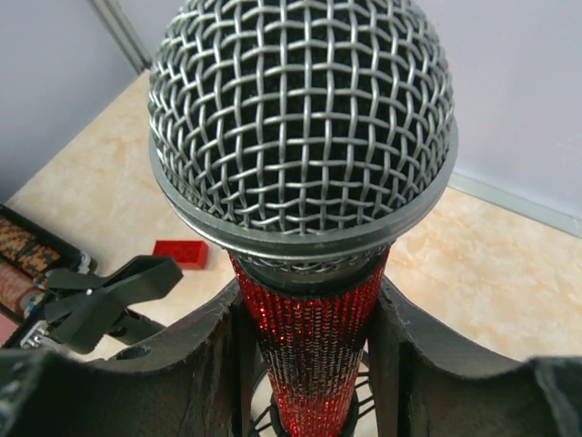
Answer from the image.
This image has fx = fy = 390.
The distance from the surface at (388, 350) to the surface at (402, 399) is 1.6cm.
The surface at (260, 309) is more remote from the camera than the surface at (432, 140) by 3.3cm.
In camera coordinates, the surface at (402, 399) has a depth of 7.2cm.
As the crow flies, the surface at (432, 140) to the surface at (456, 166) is 48.7cm.
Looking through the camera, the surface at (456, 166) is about 50.8cm away.
